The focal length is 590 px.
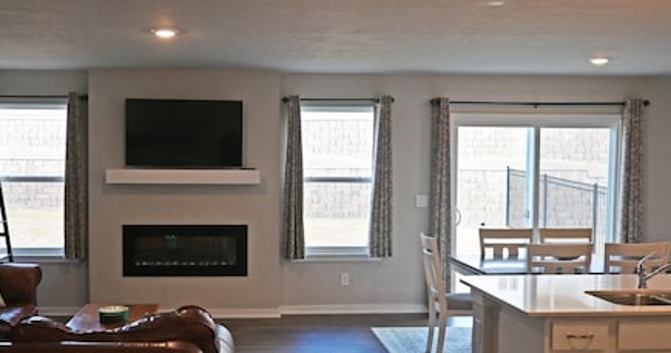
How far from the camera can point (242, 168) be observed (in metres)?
5.87

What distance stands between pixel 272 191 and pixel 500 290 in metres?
3.18

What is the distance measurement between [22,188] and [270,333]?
2955 mm

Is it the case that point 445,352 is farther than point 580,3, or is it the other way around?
point 445,352

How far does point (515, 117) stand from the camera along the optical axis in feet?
21.4

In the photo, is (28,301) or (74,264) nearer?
(28,301)

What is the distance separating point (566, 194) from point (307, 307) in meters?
3.05

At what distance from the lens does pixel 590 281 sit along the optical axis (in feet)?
11.8

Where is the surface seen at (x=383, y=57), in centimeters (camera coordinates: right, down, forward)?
(40, -101, 508)

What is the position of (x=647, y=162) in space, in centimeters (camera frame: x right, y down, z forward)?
(331, -16, 672)

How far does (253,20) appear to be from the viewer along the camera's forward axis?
11.7 ft

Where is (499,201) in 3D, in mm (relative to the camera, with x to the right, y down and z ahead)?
(1730, 258, 6565)

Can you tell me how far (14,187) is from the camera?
19.0ft

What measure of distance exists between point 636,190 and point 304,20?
4.62 meters

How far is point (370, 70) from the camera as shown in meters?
5.87

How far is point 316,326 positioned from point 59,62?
3480mm

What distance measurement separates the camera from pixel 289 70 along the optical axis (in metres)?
5.83

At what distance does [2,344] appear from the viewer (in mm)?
2333

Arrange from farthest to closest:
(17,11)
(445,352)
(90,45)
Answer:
(445,352)
(90,45)
(17,11)

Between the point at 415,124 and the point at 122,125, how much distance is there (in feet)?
9.90

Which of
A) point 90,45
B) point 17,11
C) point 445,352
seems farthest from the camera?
point 445,352

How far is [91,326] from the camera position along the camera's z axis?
3937 mm

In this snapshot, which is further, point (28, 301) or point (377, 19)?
point (28, 301)
